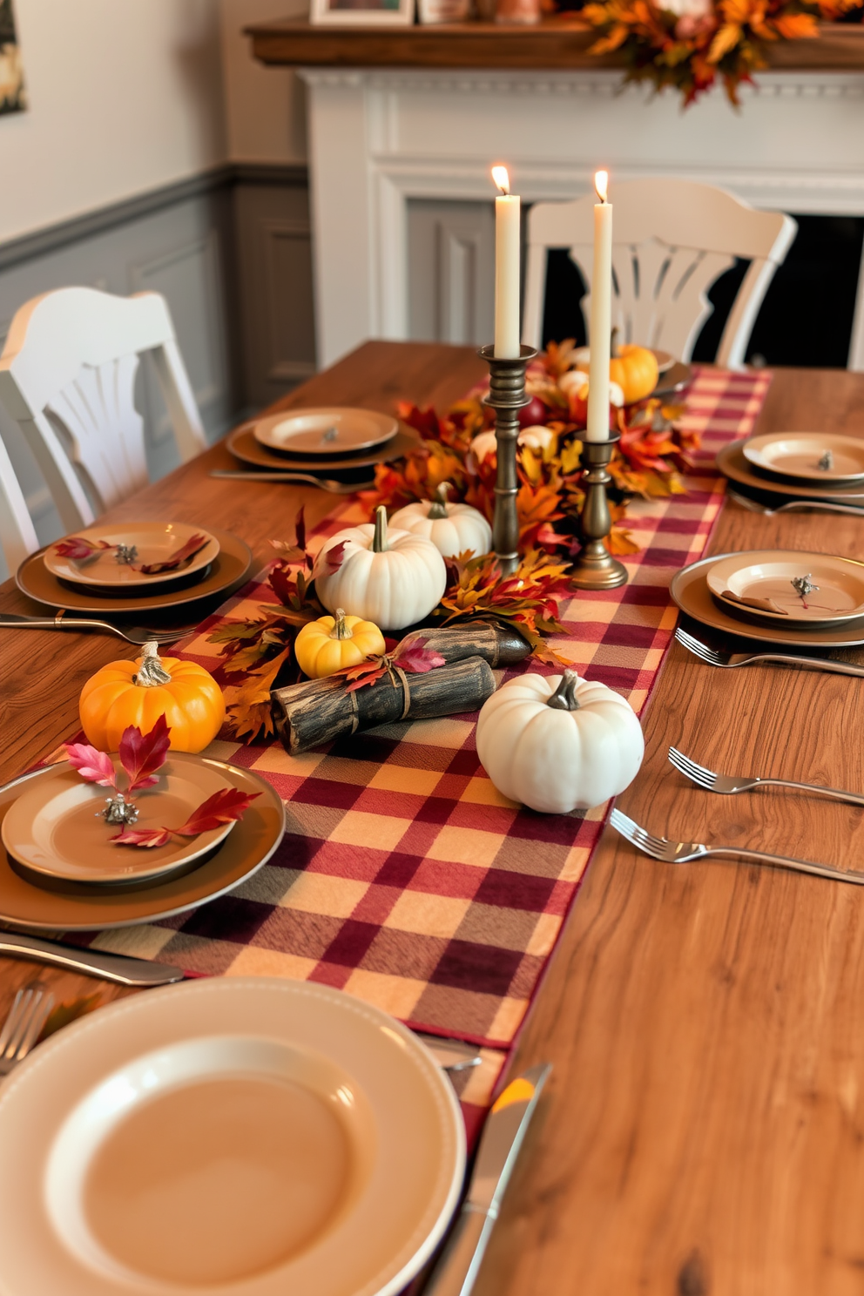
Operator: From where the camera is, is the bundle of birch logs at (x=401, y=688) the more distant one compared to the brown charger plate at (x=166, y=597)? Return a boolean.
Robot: False
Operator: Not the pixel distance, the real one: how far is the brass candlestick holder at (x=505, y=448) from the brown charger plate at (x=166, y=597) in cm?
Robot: 40 centimetres
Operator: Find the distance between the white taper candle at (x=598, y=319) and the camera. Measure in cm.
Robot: 189 centimetres
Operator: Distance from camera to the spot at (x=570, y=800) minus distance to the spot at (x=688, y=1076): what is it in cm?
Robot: 21 centimetres
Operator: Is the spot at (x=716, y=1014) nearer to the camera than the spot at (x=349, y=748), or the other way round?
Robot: The spot at (x=716, y=1014)
